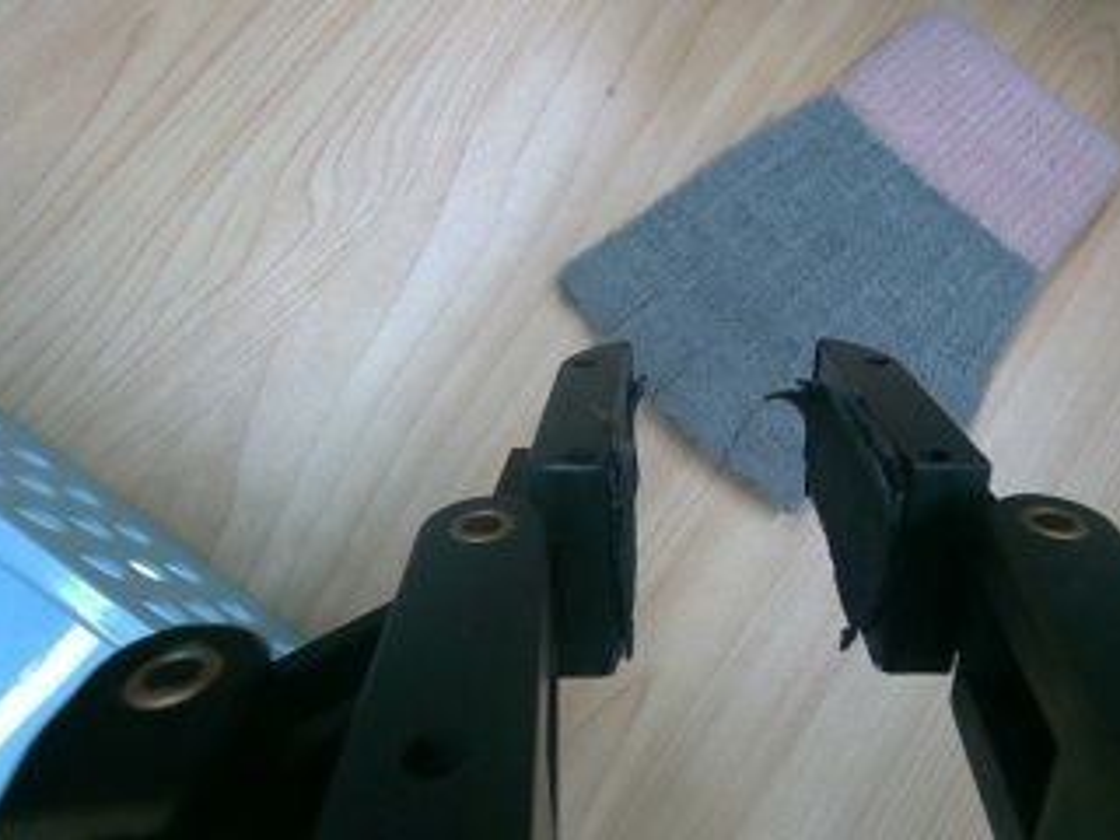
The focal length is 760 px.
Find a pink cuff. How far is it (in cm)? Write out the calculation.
Position in the image: (1020, 162)
Opposite edges: (880, 49), (1090, 218)
Size in the image = √((1090 − 880)² + (218 − 49)²) = 270 px
Real size ≈ 8.7 cm
Distance = focal length × real size ÷ size in the image = 760 × 8.7 ÷ 270 = 24.5 cm
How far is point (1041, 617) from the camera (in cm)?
6.2
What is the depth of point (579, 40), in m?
0.236
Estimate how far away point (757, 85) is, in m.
0.240
